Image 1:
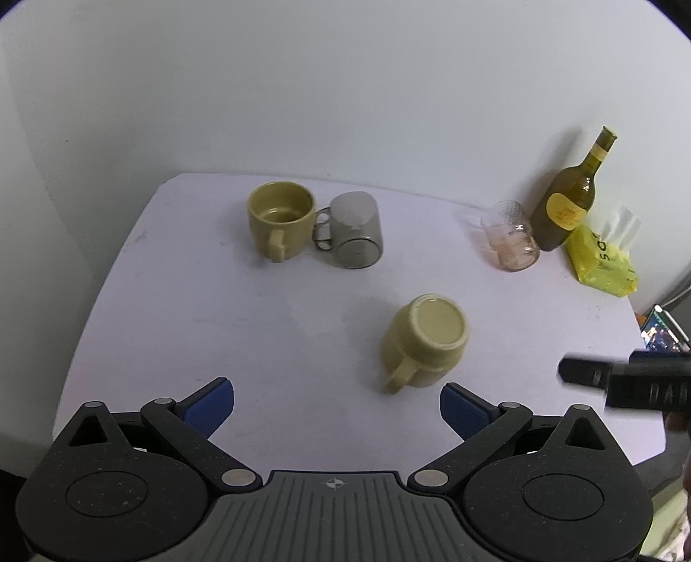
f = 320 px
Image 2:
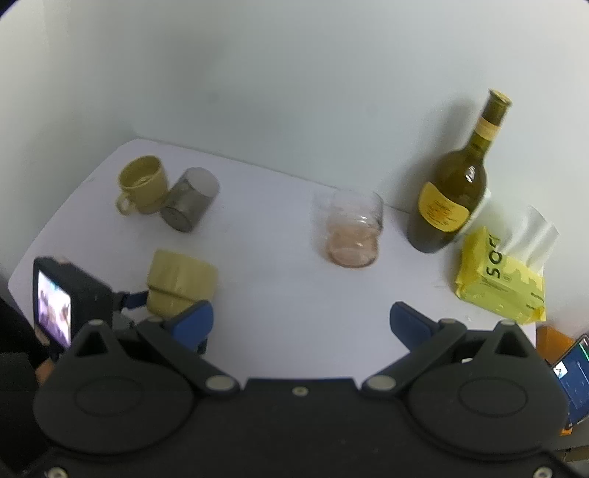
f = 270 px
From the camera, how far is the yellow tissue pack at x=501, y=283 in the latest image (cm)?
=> 30.1 cm
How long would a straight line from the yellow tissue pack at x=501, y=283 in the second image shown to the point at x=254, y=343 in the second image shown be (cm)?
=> 33.8 cm
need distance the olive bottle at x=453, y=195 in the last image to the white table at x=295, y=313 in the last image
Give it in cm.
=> 25.2 cm
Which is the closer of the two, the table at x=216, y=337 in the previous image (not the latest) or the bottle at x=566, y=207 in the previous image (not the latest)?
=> The table
